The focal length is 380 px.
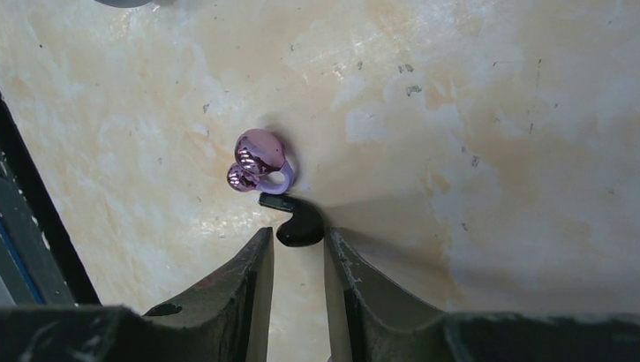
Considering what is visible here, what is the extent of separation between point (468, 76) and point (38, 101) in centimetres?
24.5

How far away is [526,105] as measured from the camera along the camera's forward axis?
0.10 metres

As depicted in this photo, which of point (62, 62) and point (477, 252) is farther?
point (62, 62)

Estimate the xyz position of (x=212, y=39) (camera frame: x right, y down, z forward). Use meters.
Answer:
(-0.042, -0.055, 0.148)

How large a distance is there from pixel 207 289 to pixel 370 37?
87 mm

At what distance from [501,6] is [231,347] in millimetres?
103

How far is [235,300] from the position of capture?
8.0 cm

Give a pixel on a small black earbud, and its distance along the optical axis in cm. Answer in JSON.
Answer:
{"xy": [297, 225], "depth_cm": 14.3}

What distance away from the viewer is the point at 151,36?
163 mm

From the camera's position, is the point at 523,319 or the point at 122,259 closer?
the point at 523,319

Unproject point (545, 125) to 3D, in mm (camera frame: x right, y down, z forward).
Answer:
(61, -15, 104)

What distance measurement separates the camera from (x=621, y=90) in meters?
0.09

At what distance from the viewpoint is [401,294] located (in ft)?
0.28

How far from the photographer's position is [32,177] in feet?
0.90

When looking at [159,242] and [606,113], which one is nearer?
[606,113]

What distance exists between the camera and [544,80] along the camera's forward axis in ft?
0.33

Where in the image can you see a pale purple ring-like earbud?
[259,162]

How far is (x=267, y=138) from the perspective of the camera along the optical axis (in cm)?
14.1

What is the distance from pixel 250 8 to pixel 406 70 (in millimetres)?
61
